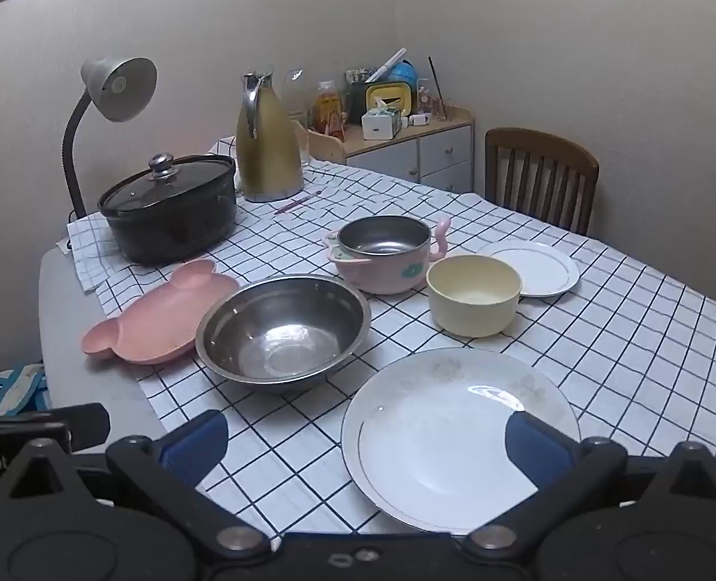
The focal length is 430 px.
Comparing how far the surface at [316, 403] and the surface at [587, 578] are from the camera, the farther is the surface at [316, 403].
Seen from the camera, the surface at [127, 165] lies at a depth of 39.3 in.
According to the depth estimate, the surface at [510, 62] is 46.5 in from the camera.
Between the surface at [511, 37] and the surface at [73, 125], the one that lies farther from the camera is the surface at [511, 37].
